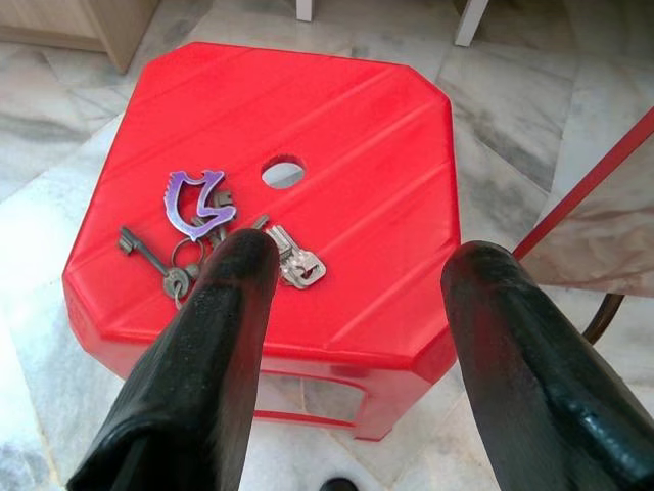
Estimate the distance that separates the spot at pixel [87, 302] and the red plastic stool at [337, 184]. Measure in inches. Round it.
7 in
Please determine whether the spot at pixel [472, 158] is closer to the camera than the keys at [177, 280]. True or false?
false
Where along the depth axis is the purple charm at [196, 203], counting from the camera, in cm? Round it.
29 cm
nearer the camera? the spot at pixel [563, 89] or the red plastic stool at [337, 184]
the red plastic stool at [337, 184]
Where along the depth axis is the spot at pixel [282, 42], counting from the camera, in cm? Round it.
100 cm
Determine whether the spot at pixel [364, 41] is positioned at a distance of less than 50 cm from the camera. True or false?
false
